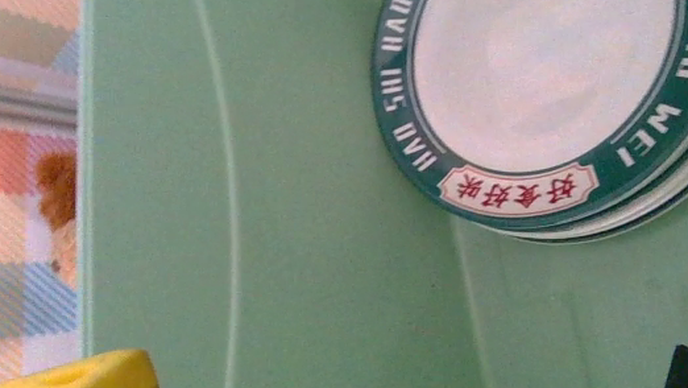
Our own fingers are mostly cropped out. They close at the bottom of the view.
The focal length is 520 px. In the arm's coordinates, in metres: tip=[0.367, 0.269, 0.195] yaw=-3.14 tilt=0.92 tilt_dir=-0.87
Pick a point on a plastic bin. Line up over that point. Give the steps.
Plastic bin: pixel (349, 339)
Where the gripper would land: (674, 317)
Offset right in the image ≈ -0.115 m
Offset up in the image ≈ -0.009 m
Image right, in the arm's axes = (cos(yaw), sin(yaw)) = (cos(-3.14), sin(-3.14)) = (-1.000, -0.002)
Image up, in the arm's axes = (-sin(yaw), cos(yaw)) = (0.002, -1.000)
Move = offset right × image right + offset up × image up = -0.115 × (-1.000, -0.002) + (-0.009) × (0.002, -1.000) = (0.115, 0.009) m
Goal = tip + move = (0.367, 0.269) + (0.115, 0.009) = (0.482, 0.278) m
Distance to move = √(0.115² + 0.009²) = 0.115 m
Already lined up (within 0.02 m)? 0.115 ≥ 0.02, so no
